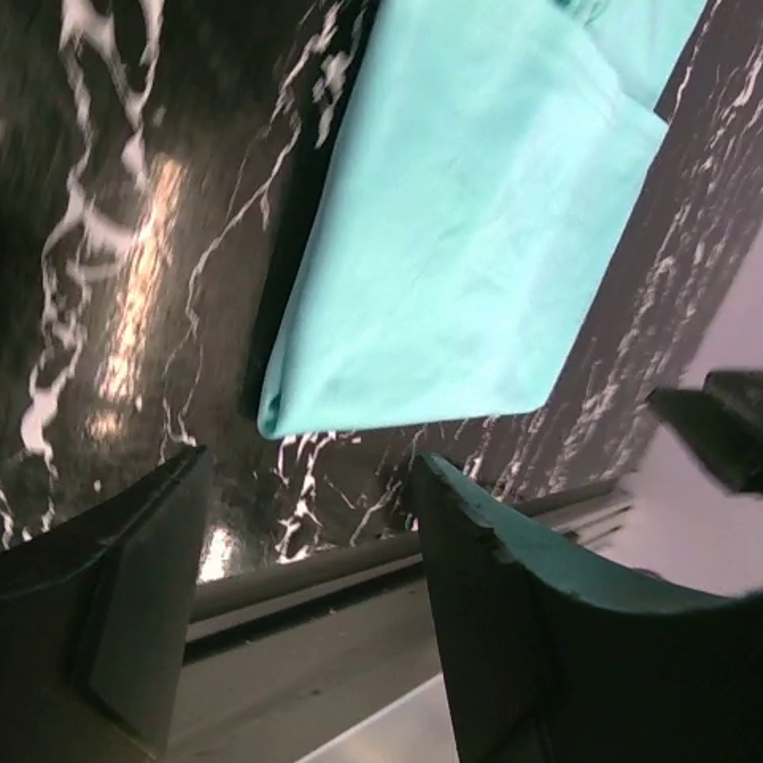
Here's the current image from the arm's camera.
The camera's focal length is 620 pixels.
Find the depth of the teal cloth @ (x=495, y=151). I need it in inches.
Answer: About 9.4 inches
Based on this wrist cam shot, is the teal cloth @ (x=495, y=151) left of where the TCP is now? Reply YES or NO.
Answer: NO
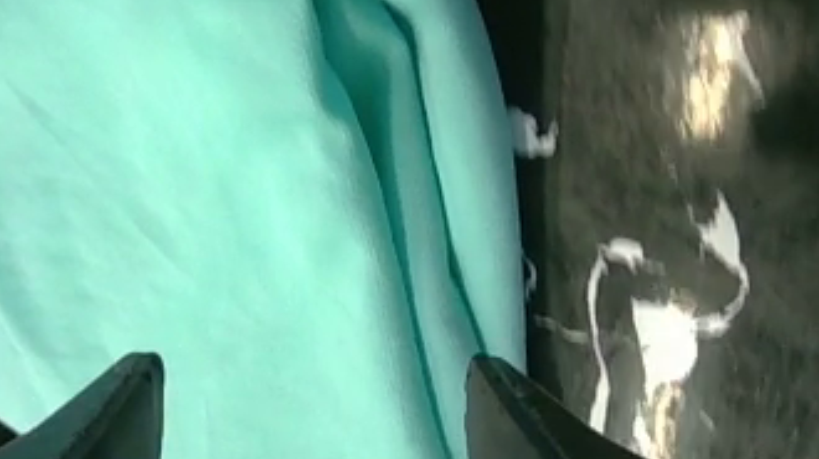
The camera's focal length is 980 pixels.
Find the depth of the teal cloth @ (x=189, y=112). I need it in inches.
Answer: About 8.0 inches
Based on this wrist cam shot, is the teal cloth left of where the TCP is now? Reply YES or NO.
Answer: YES
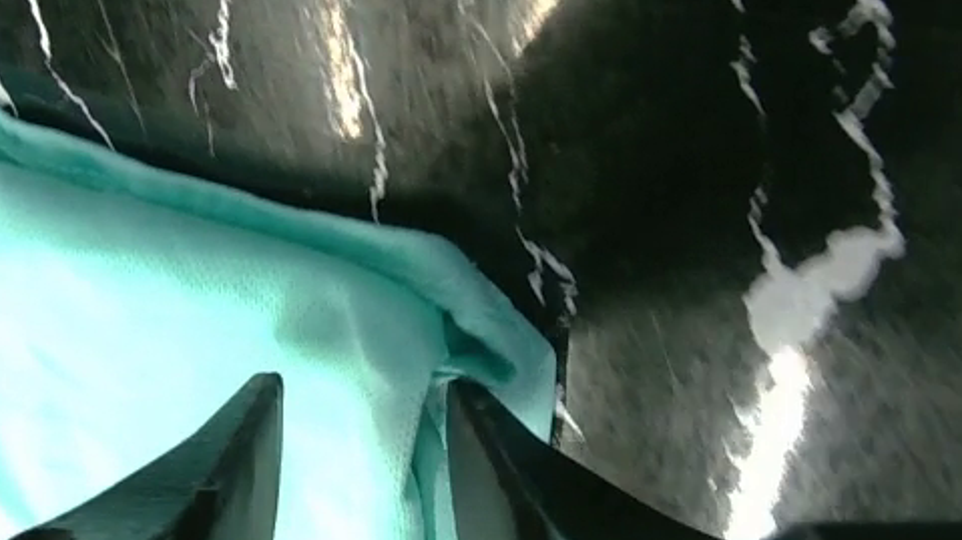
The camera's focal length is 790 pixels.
Find the depth of the teal cloth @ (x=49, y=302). I need it in inches.
Answer: About 7.4 inches
Based on this wrist cam shot, is the teal cloth left of where the TCP is now? Reply YES or NO.
Answer: YES
